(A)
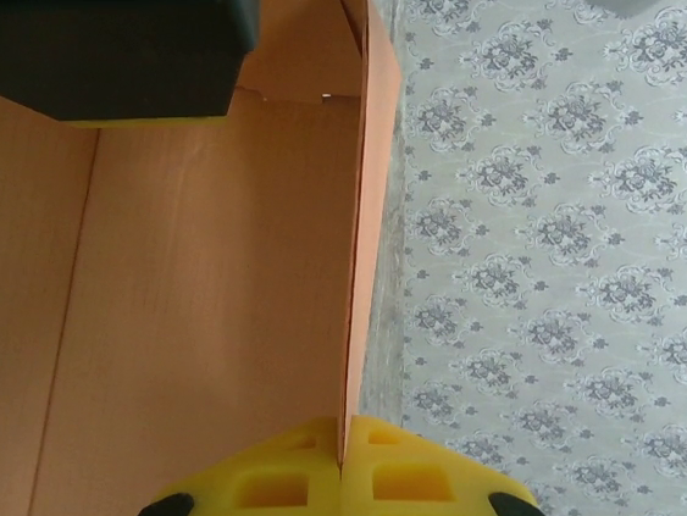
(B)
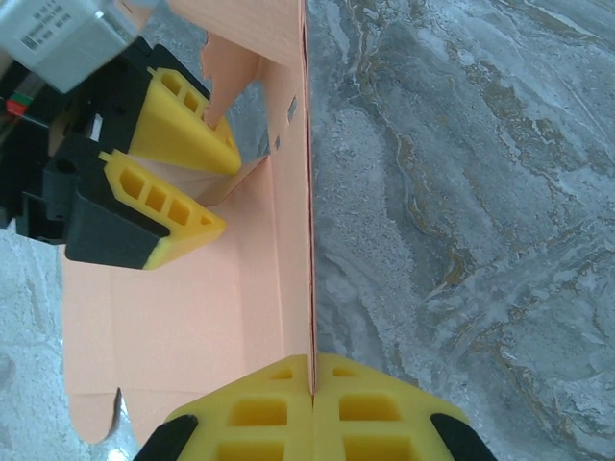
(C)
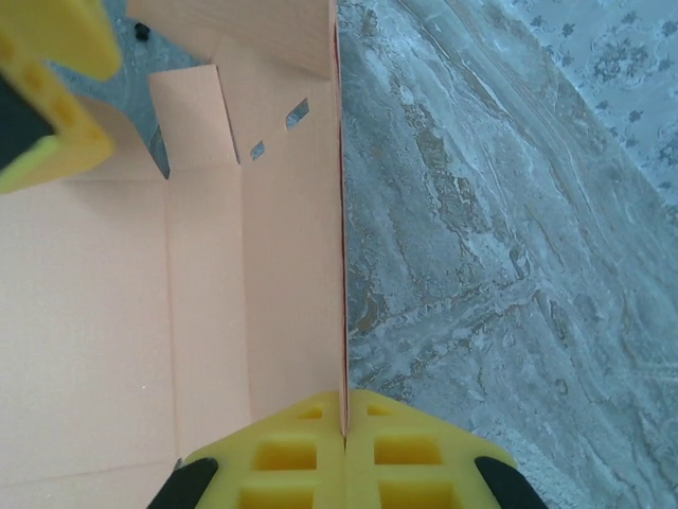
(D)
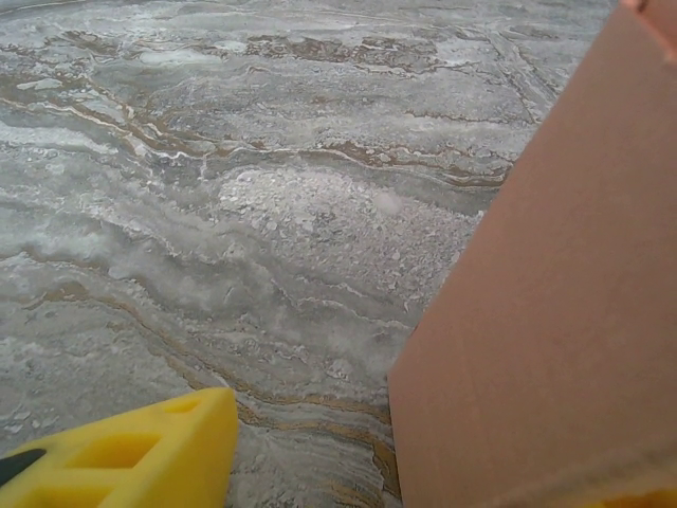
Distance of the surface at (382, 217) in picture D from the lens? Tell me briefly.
About 0.161 metres from the camera.
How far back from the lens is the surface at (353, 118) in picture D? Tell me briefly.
About 0.201 metres from the camera.
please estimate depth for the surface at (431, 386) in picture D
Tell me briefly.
About 0.088 metres from the camera.
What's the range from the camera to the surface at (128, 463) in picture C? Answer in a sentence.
Its depth is about 0.195 metres.
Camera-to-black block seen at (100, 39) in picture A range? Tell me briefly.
0.048 metres or so.
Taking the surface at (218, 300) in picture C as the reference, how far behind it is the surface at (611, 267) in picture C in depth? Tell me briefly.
About 0.175 metres.
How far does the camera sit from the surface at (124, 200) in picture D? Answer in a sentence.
That's 0.146 metres.
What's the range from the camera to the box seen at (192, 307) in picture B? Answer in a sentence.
That's 0.251 metres.
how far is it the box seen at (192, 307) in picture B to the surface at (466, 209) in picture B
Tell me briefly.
Best guess: 0.212 metres.
